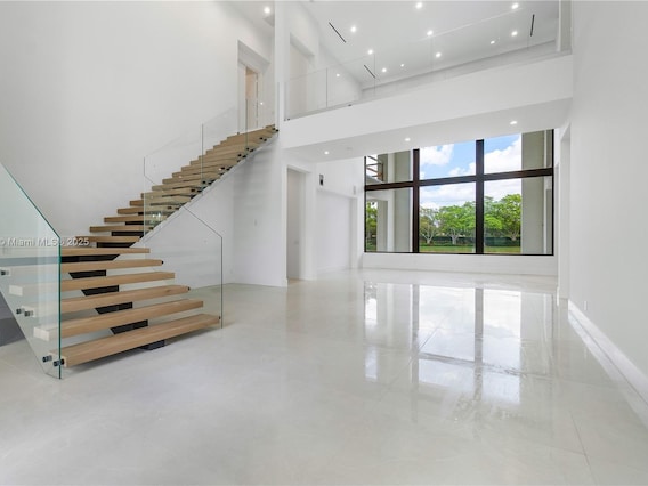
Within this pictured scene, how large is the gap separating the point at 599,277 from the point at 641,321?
1.28 m

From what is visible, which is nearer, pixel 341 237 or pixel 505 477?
pixel 505 477

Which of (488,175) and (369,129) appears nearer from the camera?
(369,129)

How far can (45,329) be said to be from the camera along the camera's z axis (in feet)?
9.33

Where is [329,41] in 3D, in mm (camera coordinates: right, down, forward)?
(135, -6300, 10669)

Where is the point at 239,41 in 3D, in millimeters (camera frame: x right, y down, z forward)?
(-2363, -5551, 9278)

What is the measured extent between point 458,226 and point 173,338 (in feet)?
34.3

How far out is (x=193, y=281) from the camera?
16.9ft

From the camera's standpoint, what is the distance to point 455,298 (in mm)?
6619

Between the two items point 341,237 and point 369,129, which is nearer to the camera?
point 369,129

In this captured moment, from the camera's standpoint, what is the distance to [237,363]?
3.12 meters

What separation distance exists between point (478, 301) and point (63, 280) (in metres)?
6.30

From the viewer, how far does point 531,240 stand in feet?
36.5

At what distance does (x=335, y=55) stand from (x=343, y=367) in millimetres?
11183

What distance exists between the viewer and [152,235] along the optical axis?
217 inches

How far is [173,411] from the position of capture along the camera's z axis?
222 cm

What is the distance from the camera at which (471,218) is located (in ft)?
38.9

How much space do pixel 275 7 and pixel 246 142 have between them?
3.84m

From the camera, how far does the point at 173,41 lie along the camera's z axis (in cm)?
739

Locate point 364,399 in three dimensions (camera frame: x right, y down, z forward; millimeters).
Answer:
(283, 1120, 2447)

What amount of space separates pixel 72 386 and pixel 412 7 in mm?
10649

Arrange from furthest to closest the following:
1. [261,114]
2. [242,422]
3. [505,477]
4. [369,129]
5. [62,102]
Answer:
[261,114]
[369,129]
[62,102]
[242,422]
[505,477]

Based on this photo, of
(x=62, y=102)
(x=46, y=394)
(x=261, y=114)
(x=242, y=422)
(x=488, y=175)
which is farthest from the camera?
(x=488, y=175)
